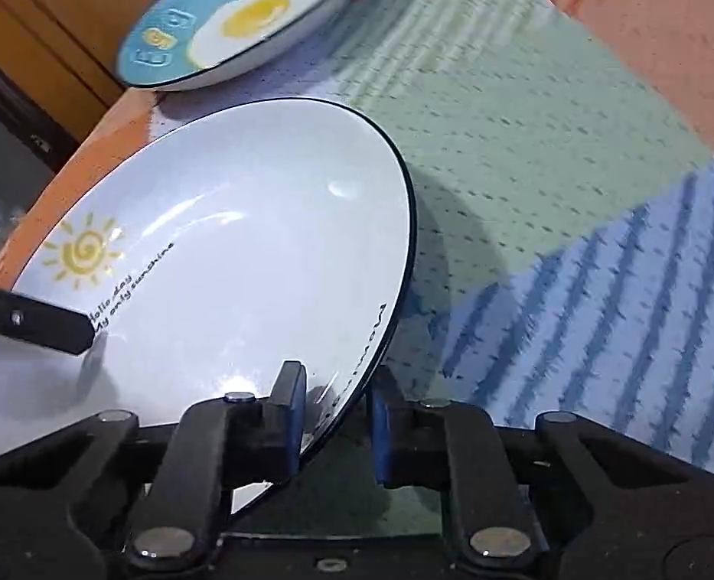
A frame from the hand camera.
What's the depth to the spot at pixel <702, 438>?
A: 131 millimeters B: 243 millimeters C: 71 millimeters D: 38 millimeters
A
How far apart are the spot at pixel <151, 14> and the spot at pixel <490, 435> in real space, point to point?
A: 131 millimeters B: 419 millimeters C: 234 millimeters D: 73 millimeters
B
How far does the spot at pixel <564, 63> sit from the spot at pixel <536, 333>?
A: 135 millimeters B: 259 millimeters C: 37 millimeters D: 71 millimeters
A
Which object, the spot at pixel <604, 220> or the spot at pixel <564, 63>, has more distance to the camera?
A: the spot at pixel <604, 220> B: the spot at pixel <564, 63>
B
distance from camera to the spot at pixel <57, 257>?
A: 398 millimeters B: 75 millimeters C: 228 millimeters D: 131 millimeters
C
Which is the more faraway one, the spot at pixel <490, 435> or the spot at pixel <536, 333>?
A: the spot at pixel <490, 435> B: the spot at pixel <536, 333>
B
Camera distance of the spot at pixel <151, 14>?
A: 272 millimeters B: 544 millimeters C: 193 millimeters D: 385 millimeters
D
